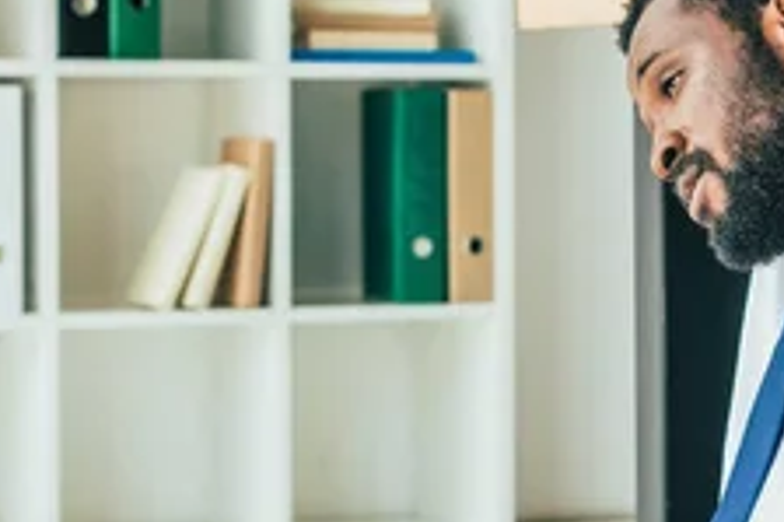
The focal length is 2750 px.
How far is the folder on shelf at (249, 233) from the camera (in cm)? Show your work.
Edges: (247, 136), (247, 309)
Actual span: about 29.0 cm
Span in the image = 309 - 136 = 173 px
Distance from the camera = focal length * actual span / span in the image = 2750 * 29.0 / 173 = 461.0 cm
